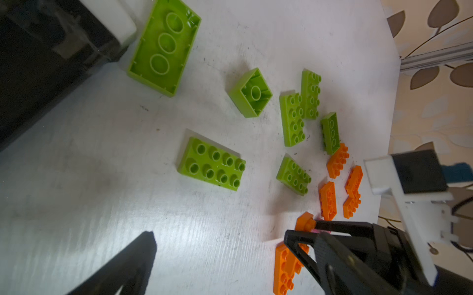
To set a cup down as far from the orange brick located at <337, 161> as possible, which side of the image should it go on, left or right?
left
Applying a synthetic depth-of-field filter focused right near the lens, which would lose more detail, the small green square brick located at <250, 94> or the orange brick located at <337, 161>?
the orange brick
Would a robot that believes the orange brick located at <337, 161> is further left than the small green square brick located at <250, 94> in this view be mistaken?
yes
Would it be a mistake to say the small green square brick located at <250, 94> is farther from the camera than the orange brick located at <337, 161>?
yes
